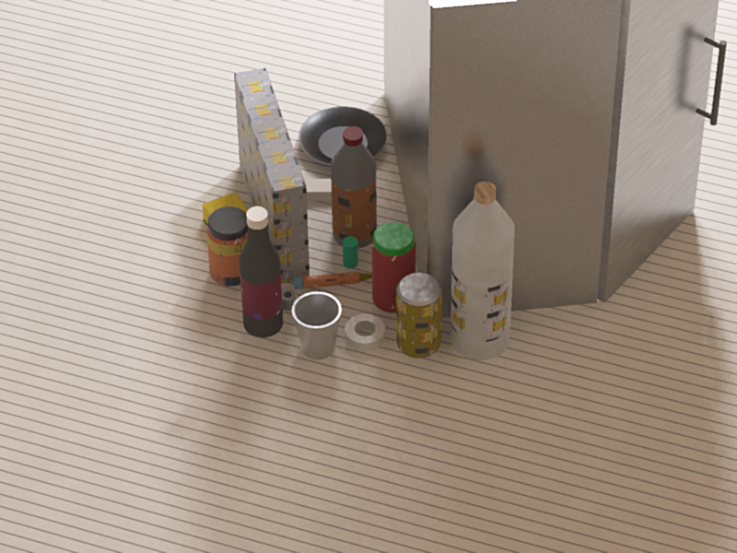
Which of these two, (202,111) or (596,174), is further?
(202,111)

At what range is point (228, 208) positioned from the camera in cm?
379.7

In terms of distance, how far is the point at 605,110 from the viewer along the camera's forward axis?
3527mm

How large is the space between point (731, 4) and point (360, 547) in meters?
1.315

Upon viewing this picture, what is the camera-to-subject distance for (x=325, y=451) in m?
3.616

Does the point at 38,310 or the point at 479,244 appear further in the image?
the point at 38,310

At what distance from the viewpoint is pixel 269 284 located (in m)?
3.691

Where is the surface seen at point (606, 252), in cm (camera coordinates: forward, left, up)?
(373.3, -35.2, 3.6)

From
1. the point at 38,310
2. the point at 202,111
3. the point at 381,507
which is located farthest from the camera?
the point at 202,111

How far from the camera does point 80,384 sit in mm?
3708

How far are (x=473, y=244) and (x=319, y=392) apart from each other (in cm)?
33.3

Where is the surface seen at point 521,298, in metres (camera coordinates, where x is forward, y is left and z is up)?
(3.784, -0.230, -0.032)

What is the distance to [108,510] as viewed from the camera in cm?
354.5

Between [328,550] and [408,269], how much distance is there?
0.474 meters

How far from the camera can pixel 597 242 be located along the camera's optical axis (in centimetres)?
371.8

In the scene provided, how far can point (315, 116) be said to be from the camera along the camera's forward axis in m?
4.078

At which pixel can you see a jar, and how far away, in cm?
[226,243], 377.1 cm

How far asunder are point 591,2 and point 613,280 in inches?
22.13
